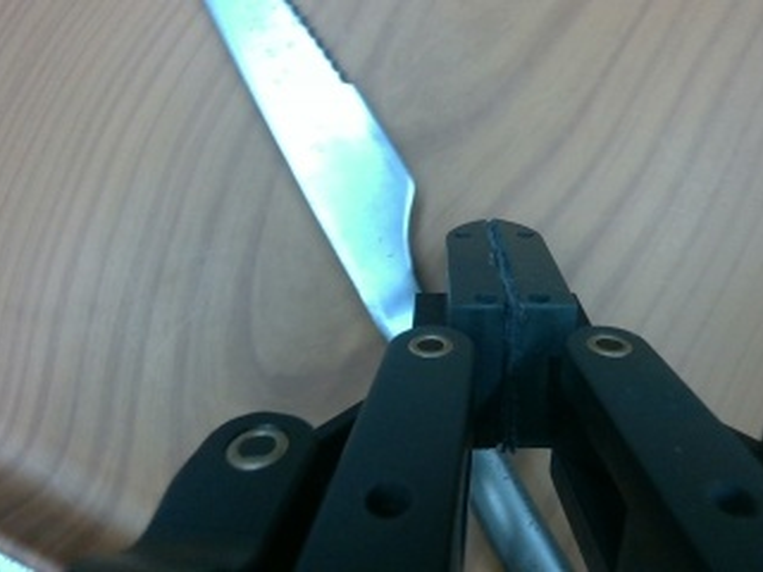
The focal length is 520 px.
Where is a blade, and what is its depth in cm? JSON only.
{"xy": [346, 163], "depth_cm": 11.3}
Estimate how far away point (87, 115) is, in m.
0.113
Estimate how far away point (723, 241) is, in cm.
11.4
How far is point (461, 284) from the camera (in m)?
0.084
